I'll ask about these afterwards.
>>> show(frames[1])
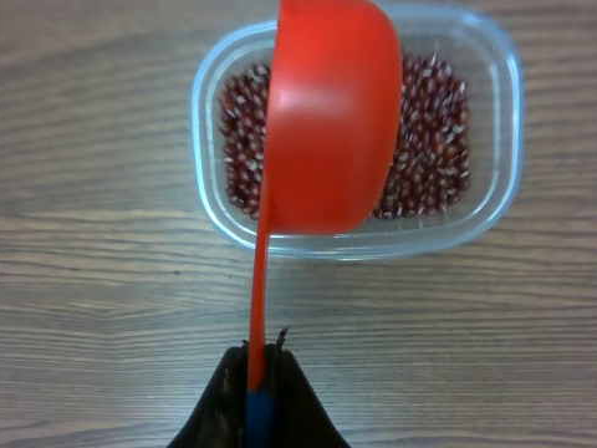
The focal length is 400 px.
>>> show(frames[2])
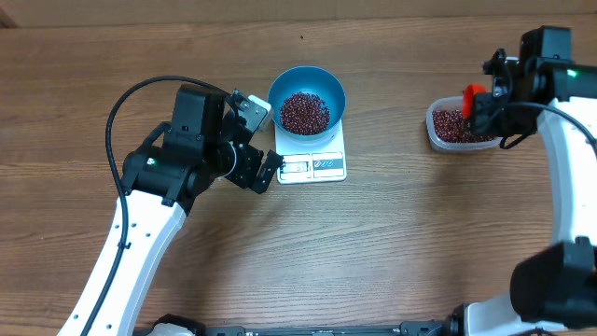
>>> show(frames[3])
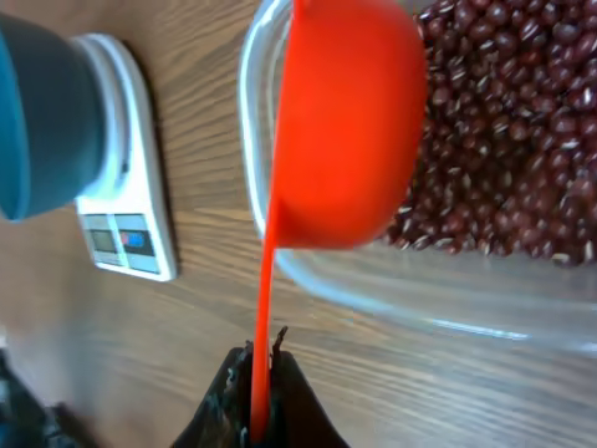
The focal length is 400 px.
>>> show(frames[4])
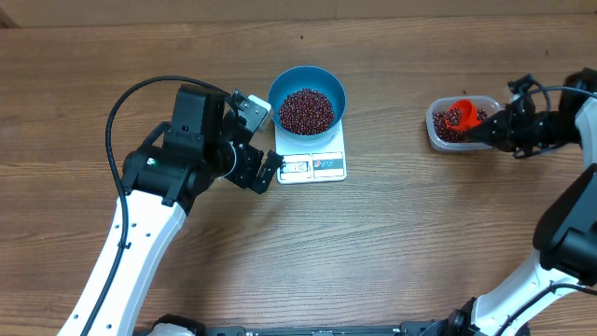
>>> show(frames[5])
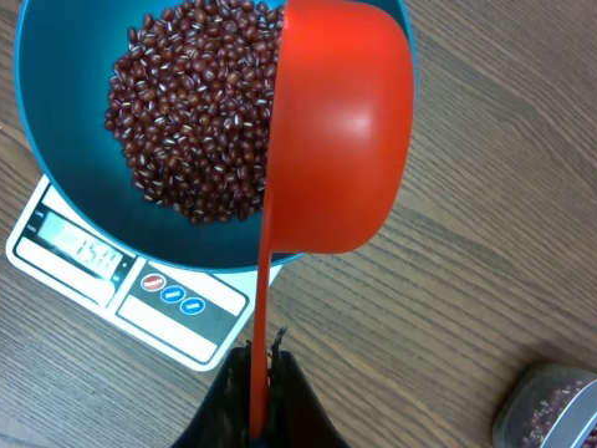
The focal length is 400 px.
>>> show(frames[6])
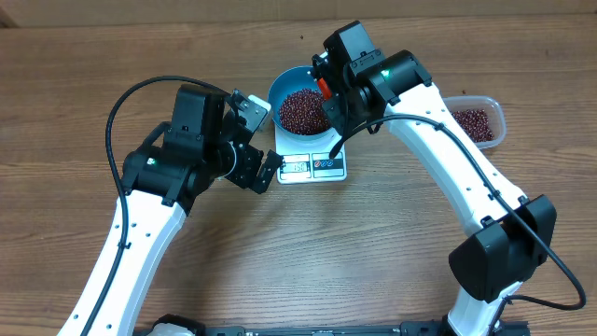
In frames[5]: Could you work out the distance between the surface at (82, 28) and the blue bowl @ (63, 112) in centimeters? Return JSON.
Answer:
{"answer_cm": 4.3}
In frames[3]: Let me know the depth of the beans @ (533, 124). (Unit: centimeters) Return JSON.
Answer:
{"answer_cm": 14.0}
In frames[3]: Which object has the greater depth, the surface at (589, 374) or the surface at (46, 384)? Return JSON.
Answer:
{"answer": "surface at (46, 384)"}
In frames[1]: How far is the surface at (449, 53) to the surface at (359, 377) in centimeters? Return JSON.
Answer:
{"answer_cm": 21.4}
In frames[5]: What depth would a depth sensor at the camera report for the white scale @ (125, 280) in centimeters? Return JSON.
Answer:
{"answer_cm": 24.3}
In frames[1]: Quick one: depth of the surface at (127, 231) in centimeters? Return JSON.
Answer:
{"answer_cm": 27.8}
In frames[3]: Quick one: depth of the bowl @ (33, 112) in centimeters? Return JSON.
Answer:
{"answer_cm": 25.3}
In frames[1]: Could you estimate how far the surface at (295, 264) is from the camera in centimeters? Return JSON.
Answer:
{"answer_cm": 28.0}
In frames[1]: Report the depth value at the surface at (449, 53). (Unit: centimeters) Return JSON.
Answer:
{"answer_cm": 21.5}
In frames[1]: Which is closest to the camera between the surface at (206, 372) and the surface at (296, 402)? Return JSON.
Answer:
{"answer": "surface at (296, 402)"}
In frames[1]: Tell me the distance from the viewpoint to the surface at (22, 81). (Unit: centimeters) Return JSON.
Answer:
{"answer_cm": 26.4}
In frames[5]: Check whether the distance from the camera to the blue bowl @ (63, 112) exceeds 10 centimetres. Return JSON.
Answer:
{"answer": true}
